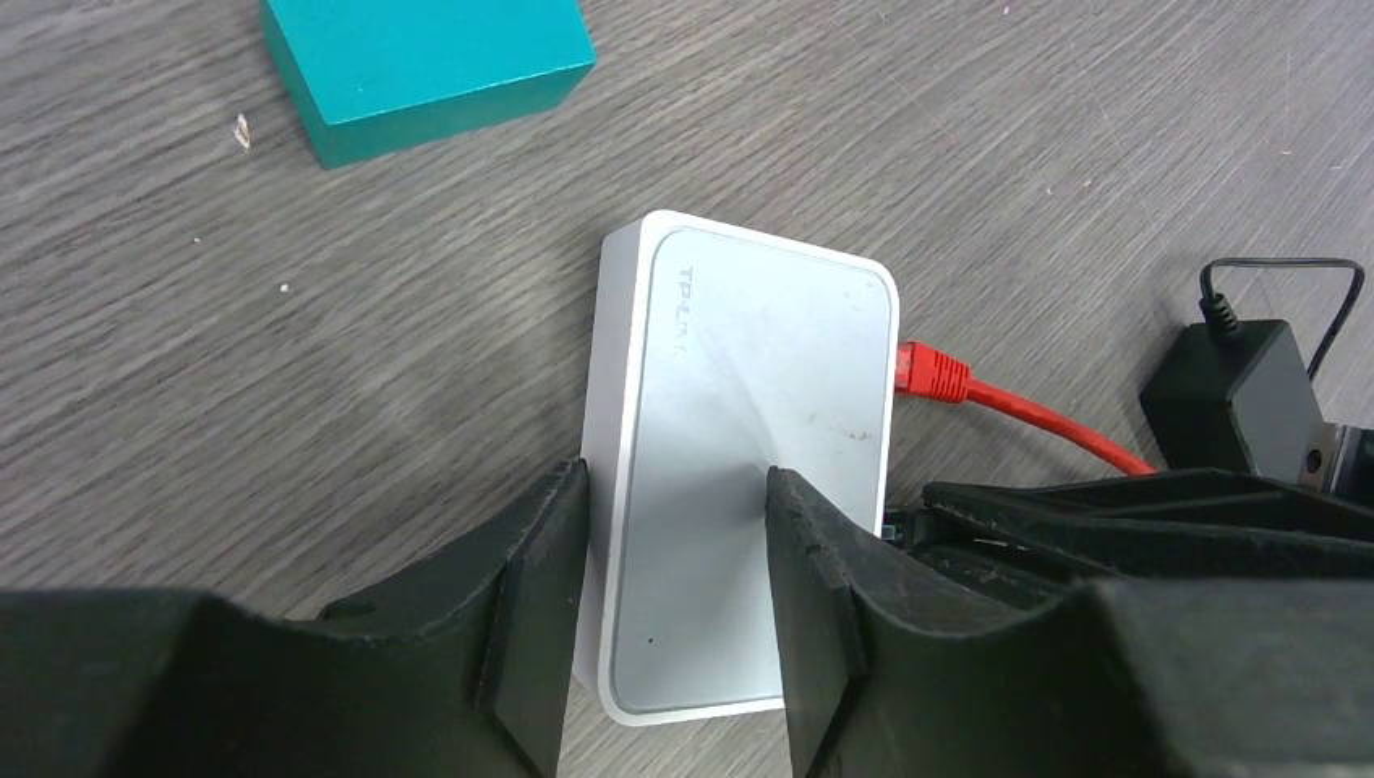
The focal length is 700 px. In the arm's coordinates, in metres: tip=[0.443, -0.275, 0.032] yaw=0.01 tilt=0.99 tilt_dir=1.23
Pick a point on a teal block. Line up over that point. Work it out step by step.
Teal block: pixel (407, 72)
Where the gripper would land: (674, 477)
Gap right in the picture ≈ -0.056 m
Gap up in the picture ≈ 0.071 m
Picture right, in the arm's axes = (cos(yaw), sin(yaw)) = (cos(0.01), sin(0.01)) = (1.000, 0.010)
Picture up, in the arm's axes = (-sin(yaw), cos(yaw)) = (-0.010, 1.000)
Move = gap right × picture right + gap up × picture up = -0.056 × (1.000, 0.010) + 0.071 × (-0.010, 1.000) = (-0.057, 0.070) m
Goal = tip + move = (0.443, -0.275) + (-0.057, 0.070) = (0.386, -0.205) m
Length of the move = √((-0.057)² + 0.070²) = 0.090 m
Lined up already (within 0.02 m)? 0.090 ≥ 0.02, so no
